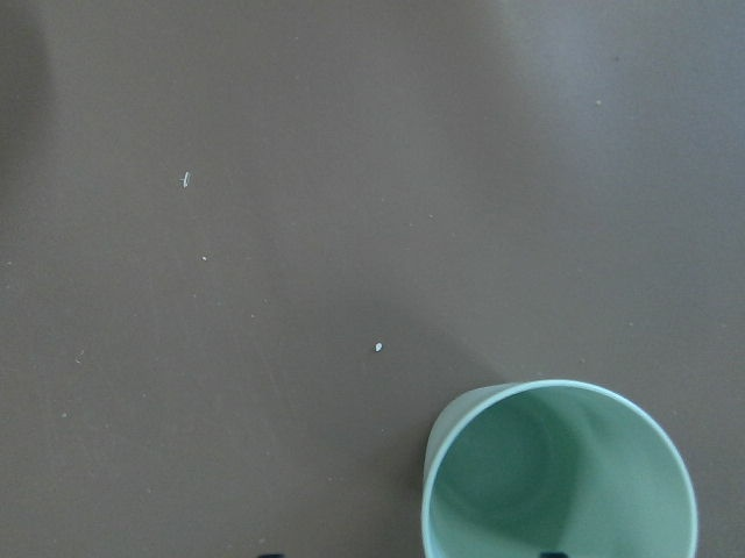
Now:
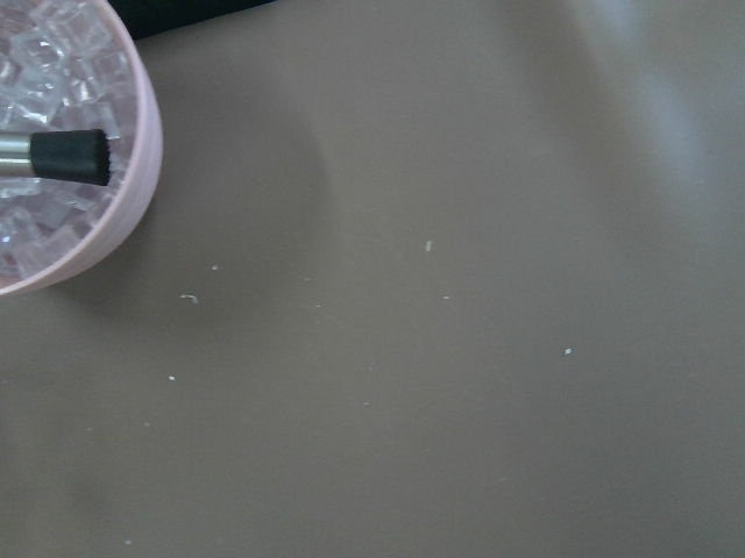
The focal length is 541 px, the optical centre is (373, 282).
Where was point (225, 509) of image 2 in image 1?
out of view
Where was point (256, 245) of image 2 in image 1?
out of view
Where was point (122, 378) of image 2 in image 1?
out of view
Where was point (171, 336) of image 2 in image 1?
out of view
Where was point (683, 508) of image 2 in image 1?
out of view
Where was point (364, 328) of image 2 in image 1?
out of view
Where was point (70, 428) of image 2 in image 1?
out of view
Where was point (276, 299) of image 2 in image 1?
out of view
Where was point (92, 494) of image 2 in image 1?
out of view
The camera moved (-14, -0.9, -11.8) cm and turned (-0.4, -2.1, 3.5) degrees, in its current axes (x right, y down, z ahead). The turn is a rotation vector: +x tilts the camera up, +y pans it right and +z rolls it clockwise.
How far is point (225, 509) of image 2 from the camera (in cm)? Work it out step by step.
Match in image 1: out of view, so can't triangulate
Depth by eye ~ 32.0 cm
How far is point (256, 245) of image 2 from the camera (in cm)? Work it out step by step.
Match in image 1: out of view, so can't triangulate
Depth by eye ~ 34.3 cm
